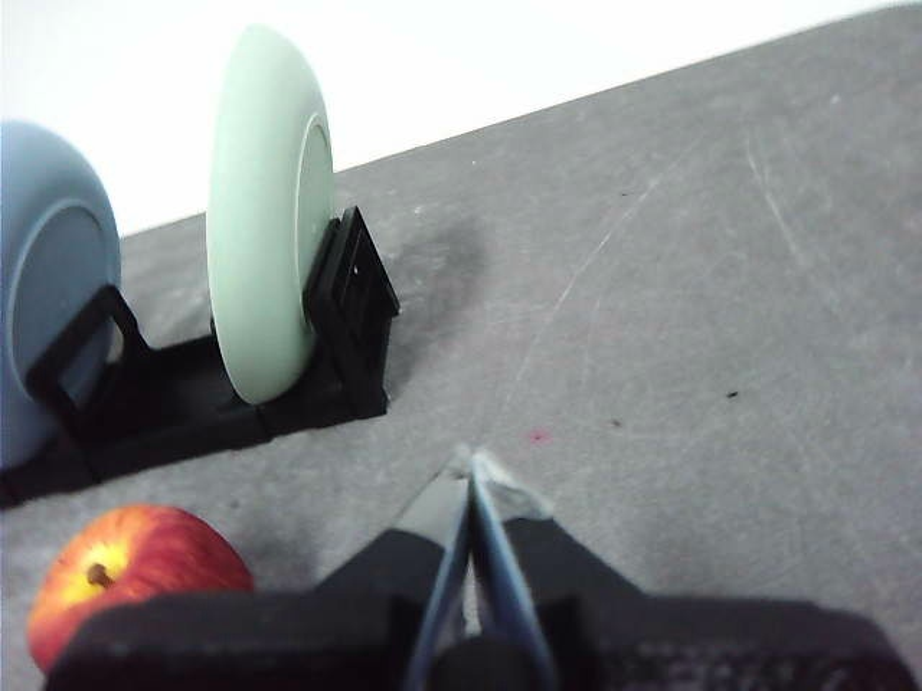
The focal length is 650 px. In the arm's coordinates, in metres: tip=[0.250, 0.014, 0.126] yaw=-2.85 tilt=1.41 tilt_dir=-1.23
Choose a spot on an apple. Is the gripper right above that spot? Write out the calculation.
Apple: pixel (137, 569)
Where the gripper would land: below the picture
Error right in the picture ~ -0.132 m
Error up in the picture ~ 0.049 m
Picture right, in the arm's axes = (cos(yaw), sin(yaw)) = (cos(-2.85), sin(-2.85)) = (-0.958, -0.287)
Picture up, in the arm's axes = (-sin(yaw), cos(yaw)) = (0.287, -0.958)
Move = error right * picture right + error up * picture up = -0.132 * (-0.958, -0.287) + 0.049 * (0.287, -0.958) = (0.141, -0.009) m
New position = tip + move = (0.250, 0.014) + (0.141, -0.009) = (0.391, 0.005) m
Distance to move = sqrt(0.141**2 + (-0.009)**2) = 0.141 m
Lined up (within 0.02 m)? 0.141 >= 0.02, so no
